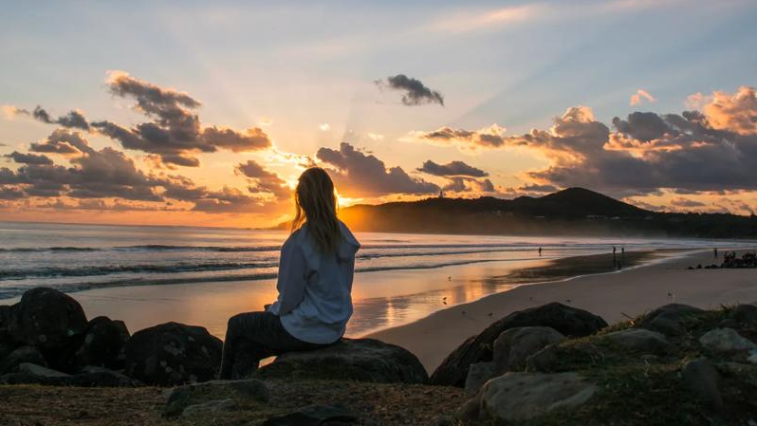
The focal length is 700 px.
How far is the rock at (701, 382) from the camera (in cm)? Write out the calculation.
Edges: (704, 357), (704, 403)
Real span ≈ 25.7 cm
Span in the image = 403 - 357 = 46 px
Depth = focal length * real span / span in the image = 700 * 25.7 / 46 = 391.1 cm
